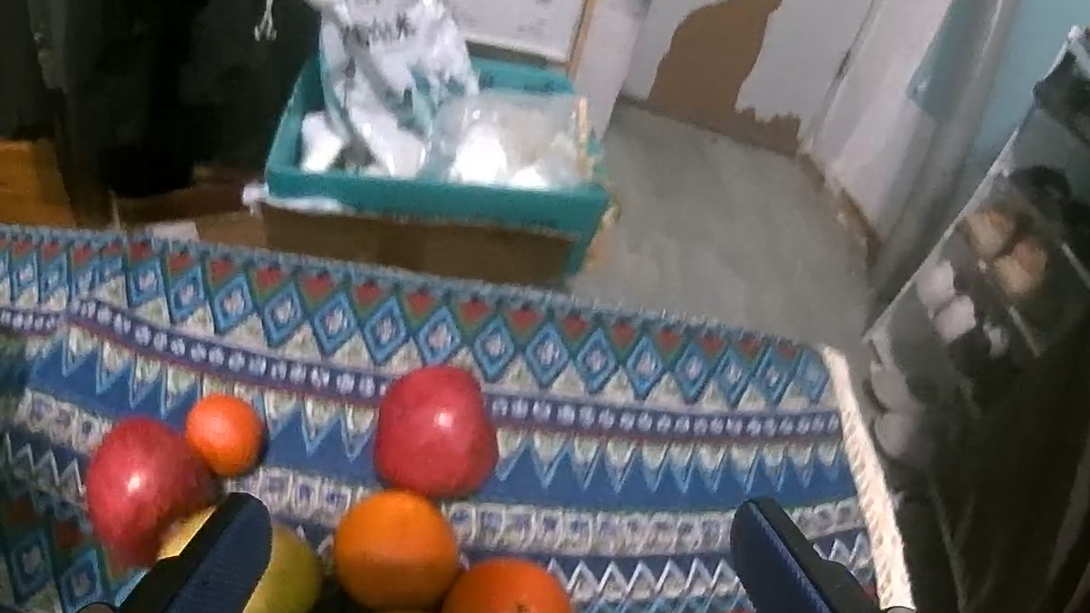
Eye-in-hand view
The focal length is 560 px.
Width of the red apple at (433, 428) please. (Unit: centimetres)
5.9 cm

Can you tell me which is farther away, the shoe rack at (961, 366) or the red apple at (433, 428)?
the shoe rack

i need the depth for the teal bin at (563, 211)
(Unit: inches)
21.6 in

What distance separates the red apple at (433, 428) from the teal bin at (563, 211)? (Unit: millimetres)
346 mm

